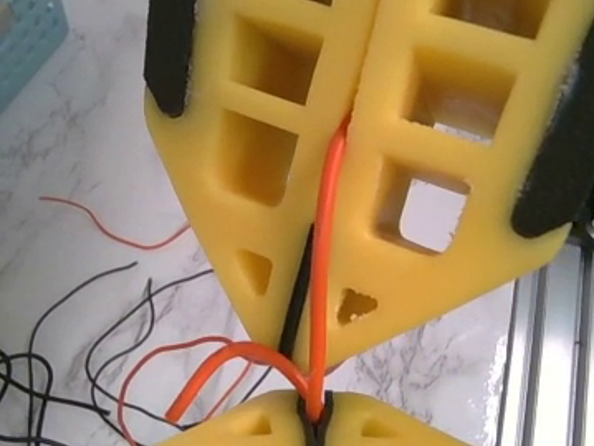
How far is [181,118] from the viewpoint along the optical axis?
0.08 meters

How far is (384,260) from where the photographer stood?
2.87 inches

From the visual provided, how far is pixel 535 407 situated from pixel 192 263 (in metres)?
0.23

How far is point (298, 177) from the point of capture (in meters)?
0.07

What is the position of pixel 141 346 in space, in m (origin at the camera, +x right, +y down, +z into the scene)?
(-0.092, 0.073, 0.385)

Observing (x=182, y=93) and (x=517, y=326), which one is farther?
(x=517, y=326)

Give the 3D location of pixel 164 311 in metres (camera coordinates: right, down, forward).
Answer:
(-0.081, 0.054, 0.396)

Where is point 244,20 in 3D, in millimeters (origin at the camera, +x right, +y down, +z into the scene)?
(-6, -22, 72)

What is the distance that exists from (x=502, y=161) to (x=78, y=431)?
13.77 inches

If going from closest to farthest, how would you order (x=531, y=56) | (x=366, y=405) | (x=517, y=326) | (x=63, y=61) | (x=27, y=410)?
(x=531, y=56), (x=366, y=405), (x=27, y=410), (x=517, y=326), (x=63, y=61)

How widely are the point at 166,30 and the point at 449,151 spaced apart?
0.114ft

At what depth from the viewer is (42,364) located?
37.7cm

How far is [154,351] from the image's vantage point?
383mm

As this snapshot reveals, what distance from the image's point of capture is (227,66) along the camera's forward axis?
73 millimetres

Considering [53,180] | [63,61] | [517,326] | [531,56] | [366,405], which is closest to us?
[531,56]

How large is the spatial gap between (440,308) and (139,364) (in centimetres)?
33.3

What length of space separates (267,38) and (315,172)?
0.02 m

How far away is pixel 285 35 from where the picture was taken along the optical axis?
0.07 metres

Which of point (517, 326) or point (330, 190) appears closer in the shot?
point (330, 190)

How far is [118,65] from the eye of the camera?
0.49m

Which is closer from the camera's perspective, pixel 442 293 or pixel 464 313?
pixel 442 293

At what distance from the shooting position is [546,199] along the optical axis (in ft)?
0.21

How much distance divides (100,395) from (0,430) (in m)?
0.06
